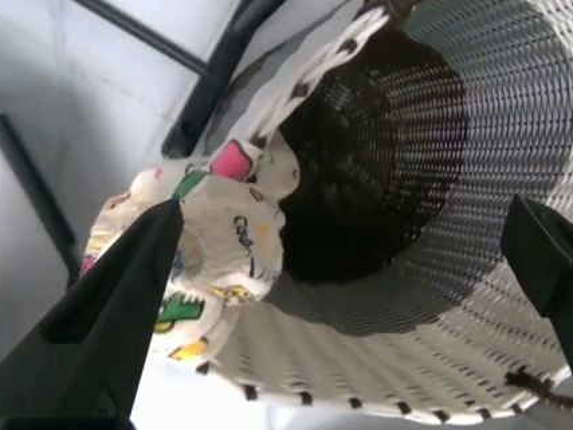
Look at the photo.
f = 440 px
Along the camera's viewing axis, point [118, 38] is 59.5 cm out.
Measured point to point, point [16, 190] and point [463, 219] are 48.9 cm apart.
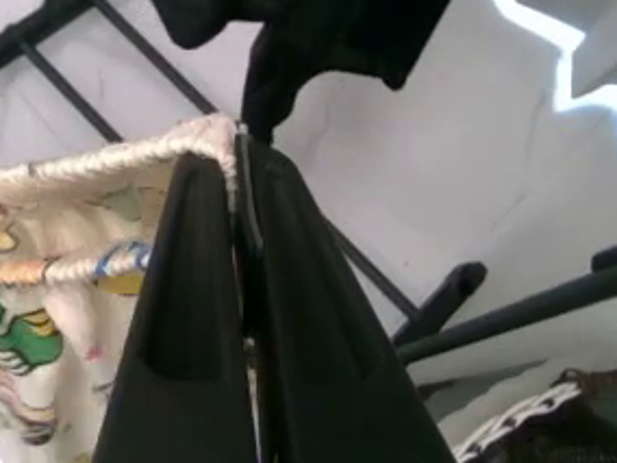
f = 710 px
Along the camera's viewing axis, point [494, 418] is 56.4 cm out.
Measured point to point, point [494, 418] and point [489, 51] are 83.5 cm apart.
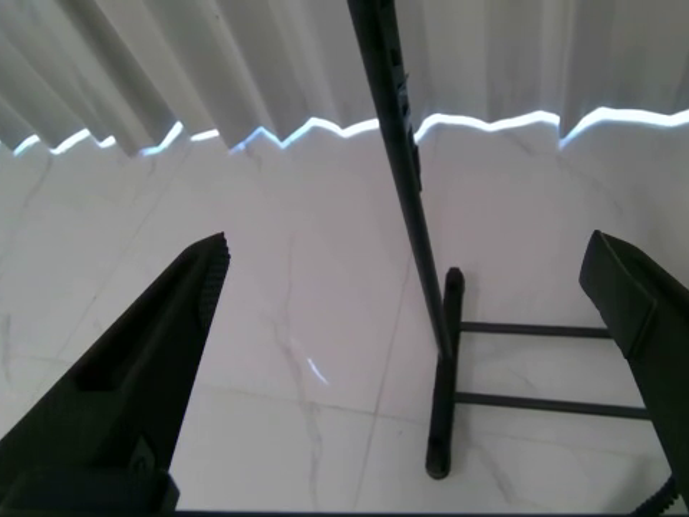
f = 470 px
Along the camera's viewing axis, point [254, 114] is 141.0 cm out.
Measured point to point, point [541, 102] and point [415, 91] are 32.6 cm apart.
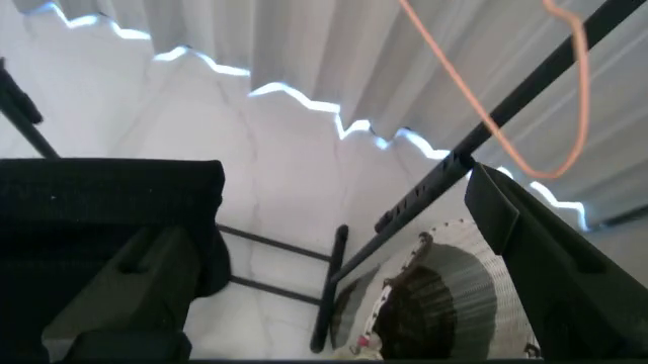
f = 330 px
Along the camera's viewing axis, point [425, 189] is 48.8 cm out.
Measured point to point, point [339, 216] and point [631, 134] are 96.9 cm apart.
